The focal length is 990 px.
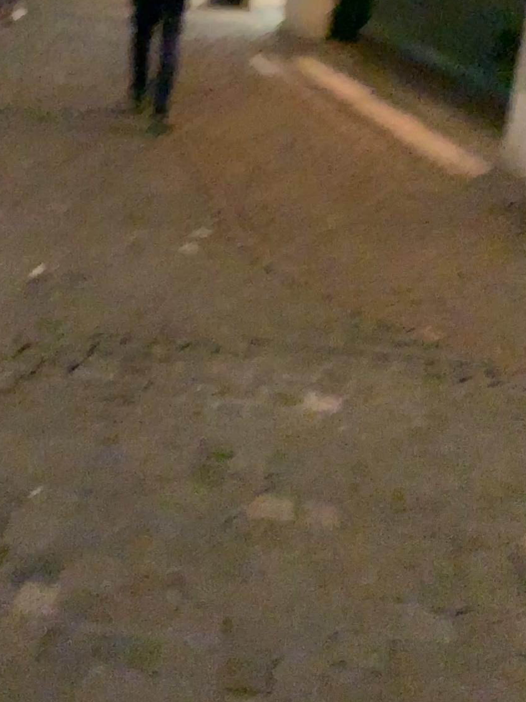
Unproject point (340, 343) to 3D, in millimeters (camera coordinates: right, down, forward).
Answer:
(233, -24, 3001)

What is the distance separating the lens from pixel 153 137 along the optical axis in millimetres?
4900

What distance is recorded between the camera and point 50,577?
1884mm

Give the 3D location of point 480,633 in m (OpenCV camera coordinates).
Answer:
(0.41, 0.53, 1.90)

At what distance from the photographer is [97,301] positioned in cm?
306

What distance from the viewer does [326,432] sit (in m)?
2.51

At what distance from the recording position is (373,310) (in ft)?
10.7

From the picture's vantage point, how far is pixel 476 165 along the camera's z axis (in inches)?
196

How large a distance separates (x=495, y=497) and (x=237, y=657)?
0.84 m

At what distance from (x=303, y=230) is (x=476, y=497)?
1.79 m

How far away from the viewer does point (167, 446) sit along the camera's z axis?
7.73 feet

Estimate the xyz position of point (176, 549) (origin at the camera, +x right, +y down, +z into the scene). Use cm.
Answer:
(-17, 40, 201)

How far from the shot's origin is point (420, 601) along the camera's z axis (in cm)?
197

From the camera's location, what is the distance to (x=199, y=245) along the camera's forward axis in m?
3.62

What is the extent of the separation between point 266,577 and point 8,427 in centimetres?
76
